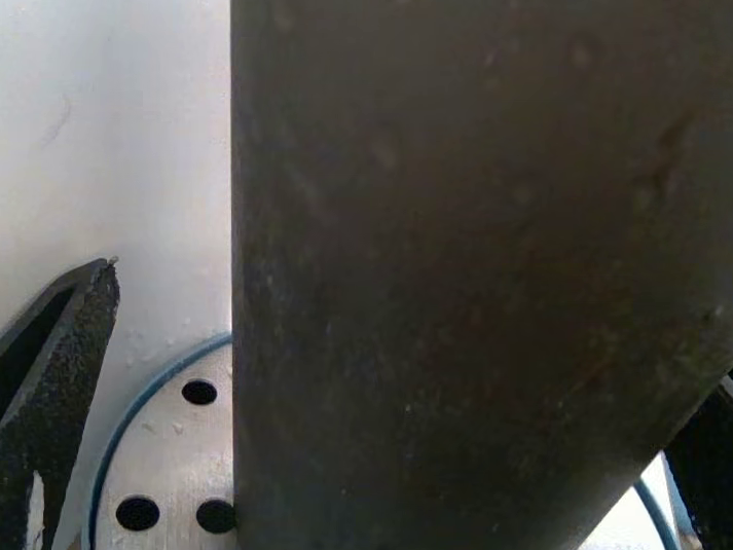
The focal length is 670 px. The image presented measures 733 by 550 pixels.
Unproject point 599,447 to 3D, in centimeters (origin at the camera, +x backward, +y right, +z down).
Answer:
(-8.2, 2.8, 2.1)

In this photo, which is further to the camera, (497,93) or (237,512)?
(237,512)

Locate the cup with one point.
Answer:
(470, 295)

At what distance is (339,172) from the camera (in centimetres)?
6.7

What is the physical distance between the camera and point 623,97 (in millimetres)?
54

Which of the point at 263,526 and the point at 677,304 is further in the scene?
the point at 263,526

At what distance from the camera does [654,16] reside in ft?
0.166

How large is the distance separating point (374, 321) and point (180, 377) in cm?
10.5

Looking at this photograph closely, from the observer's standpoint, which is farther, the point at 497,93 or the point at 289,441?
the point at 289,441

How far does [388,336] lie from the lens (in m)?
0.073

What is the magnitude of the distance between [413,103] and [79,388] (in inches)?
3.13

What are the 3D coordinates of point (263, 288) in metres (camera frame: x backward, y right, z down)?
(-0.083, -0.013, 0.002)

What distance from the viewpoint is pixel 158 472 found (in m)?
0.142

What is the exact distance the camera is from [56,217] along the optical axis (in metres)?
0.117

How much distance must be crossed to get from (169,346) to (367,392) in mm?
101

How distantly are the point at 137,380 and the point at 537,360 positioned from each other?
0.117 m

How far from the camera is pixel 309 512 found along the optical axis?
0.318ft

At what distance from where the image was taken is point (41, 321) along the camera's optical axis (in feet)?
0.350
